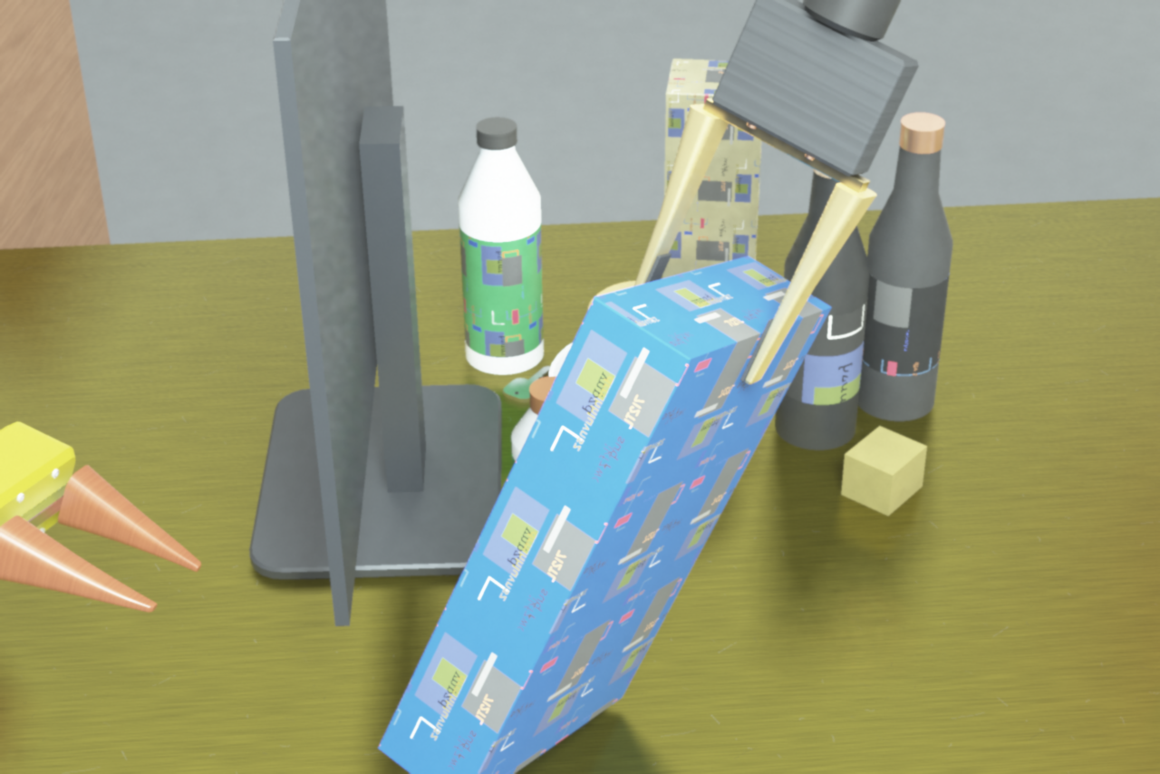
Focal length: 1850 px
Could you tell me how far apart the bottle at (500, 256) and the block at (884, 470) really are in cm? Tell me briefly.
~33 cm

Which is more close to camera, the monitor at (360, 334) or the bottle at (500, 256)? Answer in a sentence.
I'd say the monitor.

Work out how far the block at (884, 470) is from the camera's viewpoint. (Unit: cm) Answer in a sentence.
It's 127 cm away.

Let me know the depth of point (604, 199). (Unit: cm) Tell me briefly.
324 cm from the camera.

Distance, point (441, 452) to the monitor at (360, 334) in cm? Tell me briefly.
About 22 cm.

